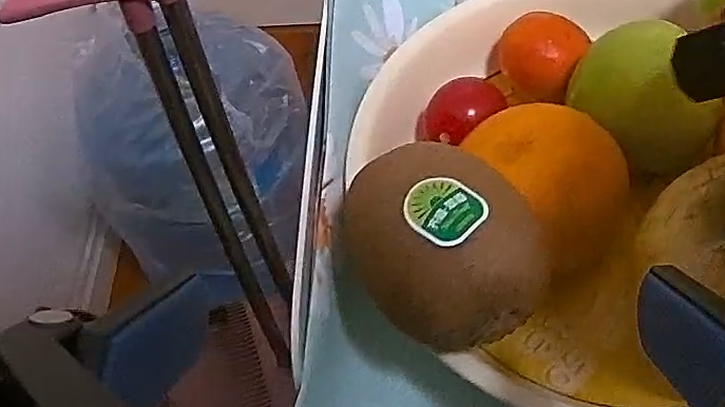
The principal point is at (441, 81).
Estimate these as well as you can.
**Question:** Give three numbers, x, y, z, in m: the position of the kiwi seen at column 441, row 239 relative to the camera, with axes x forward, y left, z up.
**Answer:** (0.197, -0.005, -0.035)

